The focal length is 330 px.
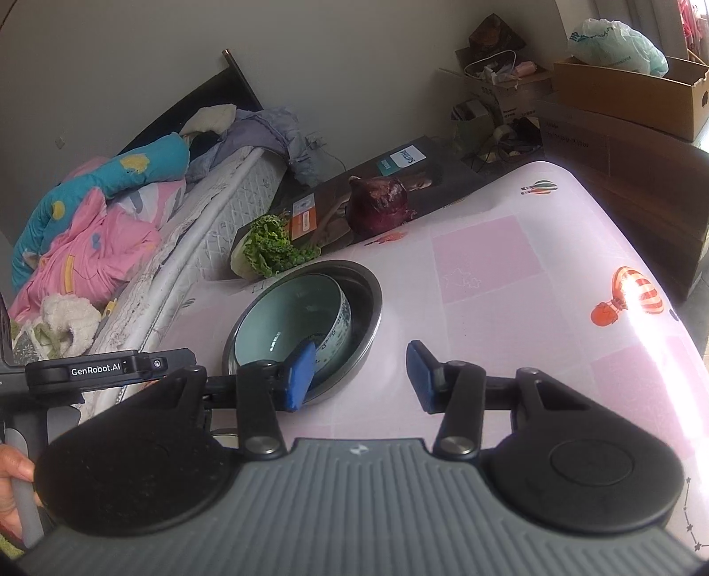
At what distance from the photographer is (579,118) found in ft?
2.089

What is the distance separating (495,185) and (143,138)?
6.398ft

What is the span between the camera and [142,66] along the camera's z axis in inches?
52.15

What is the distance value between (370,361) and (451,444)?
0.775 feet

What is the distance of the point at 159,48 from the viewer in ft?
4.205

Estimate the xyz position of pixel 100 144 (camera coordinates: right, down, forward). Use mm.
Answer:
(-1701, -826, 1571)

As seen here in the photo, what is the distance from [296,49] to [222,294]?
4.658ft

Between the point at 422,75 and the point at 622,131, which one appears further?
the point at 422,75

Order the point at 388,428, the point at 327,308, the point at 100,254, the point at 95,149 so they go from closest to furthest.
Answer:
the point at 388,428, the point at 327,308, the point at 100,254, the point at 95,149

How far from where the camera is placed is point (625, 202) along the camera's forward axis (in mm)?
630

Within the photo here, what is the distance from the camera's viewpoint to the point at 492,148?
1313 mm

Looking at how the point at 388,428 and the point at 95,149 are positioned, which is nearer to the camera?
the point at 388,428

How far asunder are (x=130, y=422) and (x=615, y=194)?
958mm

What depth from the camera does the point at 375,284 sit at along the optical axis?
0.948 ft

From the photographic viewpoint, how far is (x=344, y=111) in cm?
159.7

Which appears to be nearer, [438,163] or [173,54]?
[438,163]

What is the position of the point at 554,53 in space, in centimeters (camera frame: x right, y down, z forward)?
(78.2, -86.1, 93.6)

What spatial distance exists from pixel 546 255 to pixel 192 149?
61.52 inches

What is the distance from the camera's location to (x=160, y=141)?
100.9 centimetres

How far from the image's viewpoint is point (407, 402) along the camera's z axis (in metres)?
0.241

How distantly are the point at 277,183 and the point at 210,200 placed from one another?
57.8 centimetres

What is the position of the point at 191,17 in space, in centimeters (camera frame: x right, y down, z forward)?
(-88.3, -133.7, 119.9)

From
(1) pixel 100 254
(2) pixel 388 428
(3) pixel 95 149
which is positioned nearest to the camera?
(2) pixel 388 428
